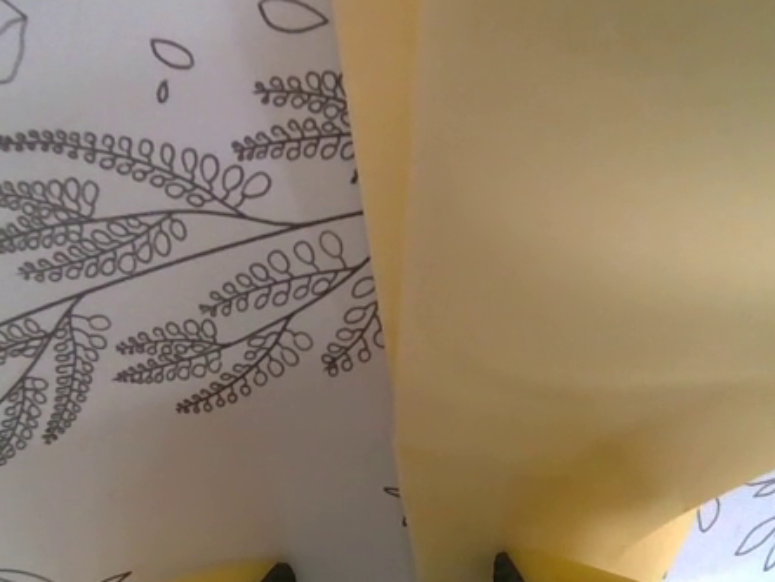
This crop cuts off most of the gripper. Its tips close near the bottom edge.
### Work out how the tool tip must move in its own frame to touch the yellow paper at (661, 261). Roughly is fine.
Go 3 centimeters to the right, 4 centimeters up and 1 centimeter forward.

